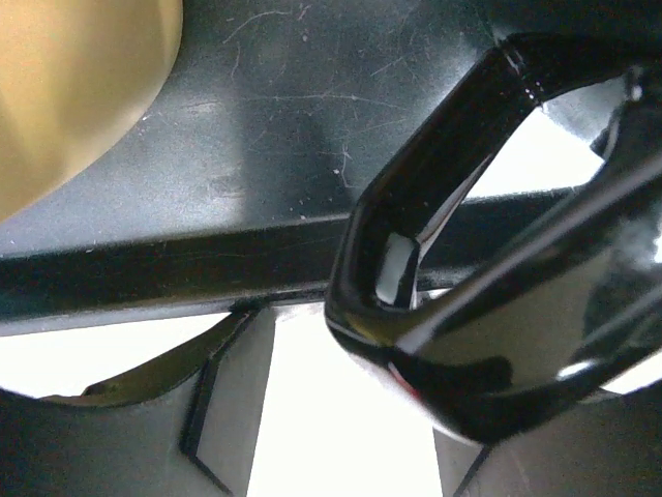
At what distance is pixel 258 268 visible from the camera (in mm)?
147

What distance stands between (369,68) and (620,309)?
95mm

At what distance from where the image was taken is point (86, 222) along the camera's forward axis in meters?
0.15

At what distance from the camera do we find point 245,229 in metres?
0.15

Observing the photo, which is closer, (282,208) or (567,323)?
(567,323)

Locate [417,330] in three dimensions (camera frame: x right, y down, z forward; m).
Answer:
(0.013, 0.013, 0.068)

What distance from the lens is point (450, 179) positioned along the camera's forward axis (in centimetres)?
10.1

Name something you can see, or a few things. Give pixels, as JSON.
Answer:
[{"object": "cream-yellow mug", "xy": [19, 115]}]

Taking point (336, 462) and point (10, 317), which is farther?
point (336, 462)

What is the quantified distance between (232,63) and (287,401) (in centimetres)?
11.6

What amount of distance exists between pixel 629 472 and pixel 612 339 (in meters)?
0.03

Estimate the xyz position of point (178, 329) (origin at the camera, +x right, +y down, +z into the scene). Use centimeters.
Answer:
(-5.2, 2.8, 15.5)

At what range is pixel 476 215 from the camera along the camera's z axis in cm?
13.8

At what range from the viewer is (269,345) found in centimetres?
14.0

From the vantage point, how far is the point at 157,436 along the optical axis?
0.06 metres

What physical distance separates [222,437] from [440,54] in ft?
0.37

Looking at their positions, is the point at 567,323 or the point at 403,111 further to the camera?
the point at 403,111

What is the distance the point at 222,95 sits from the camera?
12.9 centimetres
